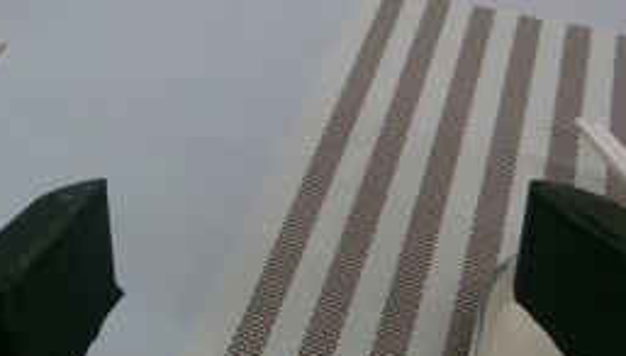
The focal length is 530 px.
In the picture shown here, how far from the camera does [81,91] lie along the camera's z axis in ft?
0.81

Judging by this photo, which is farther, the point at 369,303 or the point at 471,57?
the point at 471,57

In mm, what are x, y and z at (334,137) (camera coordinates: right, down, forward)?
(9, -17, 230)

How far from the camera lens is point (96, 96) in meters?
0.24

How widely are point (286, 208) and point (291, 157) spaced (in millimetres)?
25

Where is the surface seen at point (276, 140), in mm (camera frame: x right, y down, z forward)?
(-16, -16, 229)

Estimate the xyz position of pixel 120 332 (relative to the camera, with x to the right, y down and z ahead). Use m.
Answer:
(-0.068, 0.055, 0.182)

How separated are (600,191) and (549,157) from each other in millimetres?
23

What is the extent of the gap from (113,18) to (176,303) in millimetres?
167

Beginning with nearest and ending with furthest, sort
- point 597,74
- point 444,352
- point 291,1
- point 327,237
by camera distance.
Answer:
point 444,352 → point 327,237 → point 597,74 → point 291,1

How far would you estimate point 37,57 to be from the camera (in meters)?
0.26

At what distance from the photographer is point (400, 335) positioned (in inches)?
7.20

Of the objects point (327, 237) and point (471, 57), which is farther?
point (471, 57)

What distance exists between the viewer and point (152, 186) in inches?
8.50

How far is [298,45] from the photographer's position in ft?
0.86

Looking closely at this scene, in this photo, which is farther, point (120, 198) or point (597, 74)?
point (597, 74)

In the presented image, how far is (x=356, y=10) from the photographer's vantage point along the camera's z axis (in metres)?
0.28

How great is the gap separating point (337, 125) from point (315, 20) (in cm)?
7.0

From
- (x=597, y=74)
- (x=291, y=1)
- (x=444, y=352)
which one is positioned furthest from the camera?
(x=291, y=1)

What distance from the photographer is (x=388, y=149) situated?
226mm

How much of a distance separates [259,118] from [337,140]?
0.04 m

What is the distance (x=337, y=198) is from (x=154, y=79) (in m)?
0.11

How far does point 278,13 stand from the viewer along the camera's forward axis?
0.28 m
